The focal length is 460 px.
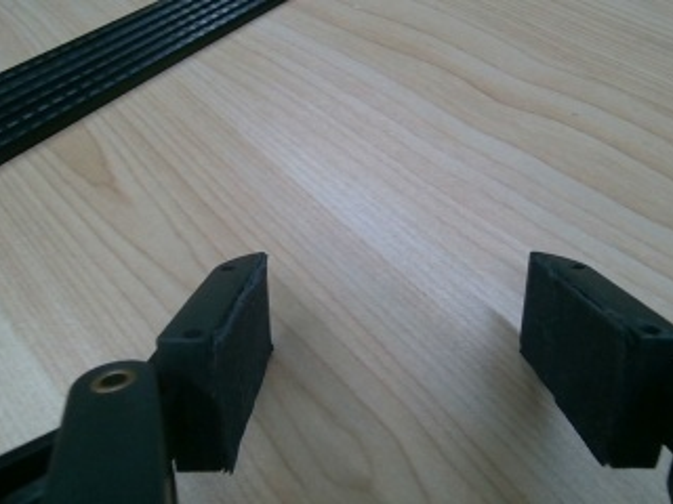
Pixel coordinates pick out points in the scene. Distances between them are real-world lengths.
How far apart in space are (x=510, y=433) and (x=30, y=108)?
16.4 centimetres

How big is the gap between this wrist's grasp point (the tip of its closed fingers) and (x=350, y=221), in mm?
21

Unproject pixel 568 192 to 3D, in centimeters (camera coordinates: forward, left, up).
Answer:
(12.6, -6.6, 1.7)

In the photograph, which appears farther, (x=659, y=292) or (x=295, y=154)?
(x=295, y=154)

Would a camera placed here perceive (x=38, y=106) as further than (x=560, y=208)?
Yes

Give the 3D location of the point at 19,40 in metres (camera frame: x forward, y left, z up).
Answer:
(0.170, 0.115, 0.077)

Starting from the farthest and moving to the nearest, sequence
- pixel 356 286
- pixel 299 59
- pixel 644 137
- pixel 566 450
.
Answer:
pixel 299 59
pixel 644 137
pixel 356 286
pixel 566 450

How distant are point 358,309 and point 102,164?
8.9 cm

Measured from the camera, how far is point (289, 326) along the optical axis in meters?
0.11

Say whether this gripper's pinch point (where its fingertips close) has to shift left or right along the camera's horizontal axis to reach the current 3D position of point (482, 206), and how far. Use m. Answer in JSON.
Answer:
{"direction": "right", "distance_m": 0.027}

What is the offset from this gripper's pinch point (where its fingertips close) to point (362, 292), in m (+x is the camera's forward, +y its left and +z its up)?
(0.001, 0.007, -0.004)

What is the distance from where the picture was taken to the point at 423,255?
0.385 ft

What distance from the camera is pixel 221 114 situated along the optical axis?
14.7 cm

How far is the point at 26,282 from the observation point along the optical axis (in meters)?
0.12

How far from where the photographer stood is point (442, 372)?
102 mm

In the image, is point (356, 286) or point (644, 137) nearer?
point (356, 286)

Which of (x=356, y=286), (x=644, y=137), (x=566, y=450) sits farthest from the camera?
(x=644, y=137)

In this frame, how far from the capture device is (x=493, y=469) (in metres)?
0.09

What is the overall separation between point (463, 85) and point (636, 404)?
0.12 m

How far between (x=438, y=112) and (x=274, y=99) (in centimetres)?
5.3

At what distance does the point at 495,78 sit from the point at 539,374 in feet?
0.33

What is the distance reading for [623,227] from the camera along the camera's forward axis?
11.9 cm

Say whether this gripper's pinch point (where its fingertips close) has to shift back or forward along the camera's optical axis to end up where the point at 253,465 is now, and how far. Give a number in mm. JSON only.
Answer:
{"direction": "back", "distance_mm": 18}

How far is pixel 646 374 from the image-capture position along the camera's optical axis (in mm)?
60

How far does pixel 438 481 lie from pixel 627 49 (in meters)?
0.16

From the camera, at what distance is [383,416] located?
9.8cm

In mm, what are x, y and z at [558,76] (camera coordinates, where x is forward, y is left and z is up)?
(152, -76, 60)
